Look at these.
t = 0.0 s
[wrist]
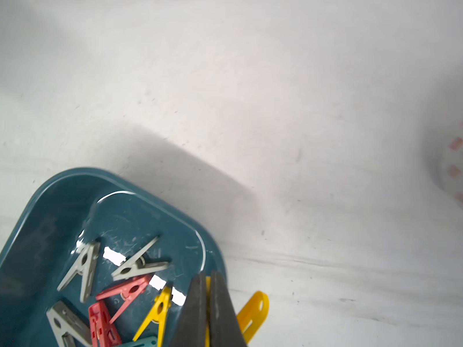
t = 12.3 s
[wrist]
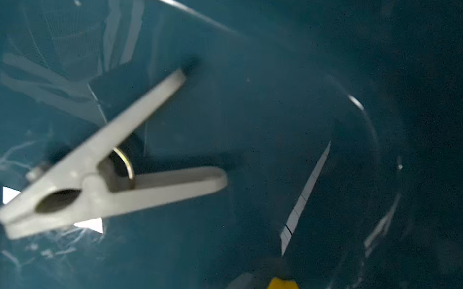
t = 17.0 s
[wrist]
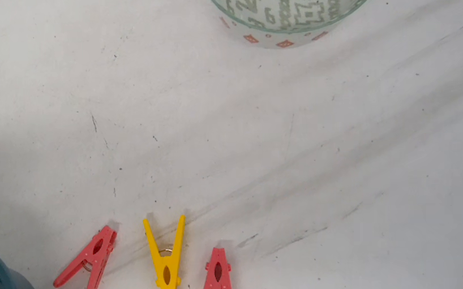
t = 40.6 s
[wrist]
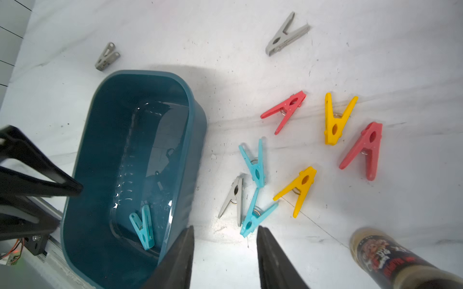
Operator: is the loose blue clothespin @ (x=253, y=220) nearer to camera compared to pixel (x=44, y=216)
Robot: Yes.
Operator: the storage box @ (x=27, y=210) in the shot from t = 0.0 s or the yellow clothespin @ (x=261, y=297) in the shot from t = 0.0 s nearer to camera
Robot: The yellow clothespin.
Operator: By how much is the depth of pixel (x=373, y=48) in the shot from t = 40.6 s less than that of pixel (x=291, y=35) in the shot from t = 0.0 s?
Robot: 3.8cm.
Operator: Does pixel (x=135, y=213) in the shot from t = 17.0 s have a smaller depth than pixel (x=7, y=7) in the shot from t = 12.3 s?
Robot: No.
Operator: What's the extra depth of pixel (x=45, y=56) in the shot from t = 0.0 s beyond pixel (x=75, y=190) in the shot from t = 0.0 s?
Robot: Roughly 3.0cm.
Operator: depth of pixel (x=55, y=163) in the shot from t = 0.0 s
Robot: Roughly 18.8cm.
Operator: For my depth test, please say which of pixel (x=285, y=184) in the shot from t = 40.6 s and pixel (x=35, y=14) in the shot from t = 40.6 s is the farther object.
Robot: Pixel (x=35, y=14) in the shot from t = 40.6 s.
